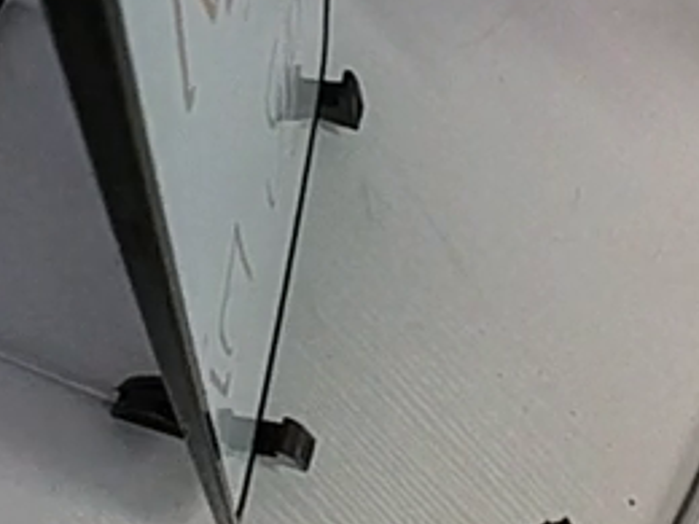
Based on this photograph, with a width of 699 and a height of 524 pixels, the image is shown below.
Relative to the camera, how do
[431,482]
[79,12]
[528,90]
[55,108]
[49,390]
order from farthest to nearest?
[528,90]
[431,482]
[55,108]
[49,390]
[79,12]

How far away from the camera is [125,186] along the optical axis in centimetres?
10.0

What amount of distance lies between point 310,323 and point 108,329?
85 mm

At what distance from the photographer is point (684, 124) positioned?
1.813 ft

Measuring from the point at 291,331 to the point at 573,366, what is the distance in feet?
0.50

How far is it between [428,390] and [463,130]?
0.14m

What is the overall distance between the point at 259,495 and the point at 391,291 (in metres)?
0.11

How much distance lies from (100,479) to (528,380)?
0.20 m

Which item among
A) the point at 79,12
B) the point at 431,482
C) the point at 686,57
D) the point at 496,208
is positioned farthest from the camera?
the point at 686,57

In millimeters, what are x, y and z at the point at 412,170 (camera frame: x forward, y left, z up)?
(431, -30, 43)

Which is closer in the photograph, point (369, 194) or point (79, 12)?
point (79, 12)

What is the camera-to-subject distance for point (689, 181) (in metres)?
0.54

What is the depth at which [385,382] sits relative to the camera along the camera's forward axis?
0.39 metres

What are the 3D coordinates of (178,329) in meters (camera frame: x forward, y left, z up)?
(0.135, 0.025, -0.010)

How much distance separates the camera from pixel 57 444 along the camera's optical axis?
31.1cm

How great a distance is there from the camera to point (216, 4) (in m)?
0.13

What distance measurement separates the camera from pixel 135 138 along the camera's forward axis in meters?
0.09

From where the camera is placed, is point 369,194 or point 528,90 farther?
point 528,90

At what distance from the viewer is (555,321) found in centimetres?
44.3

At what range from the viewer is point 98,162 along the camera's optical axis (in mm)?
95

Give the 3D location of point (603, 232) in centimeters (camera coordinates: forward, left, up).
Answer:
(48.1, -13.6, 1.3)

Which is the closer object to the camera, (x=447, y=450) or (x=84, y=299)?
(x=84, y=299)

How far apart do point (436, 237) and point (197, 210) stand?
11.75 inches
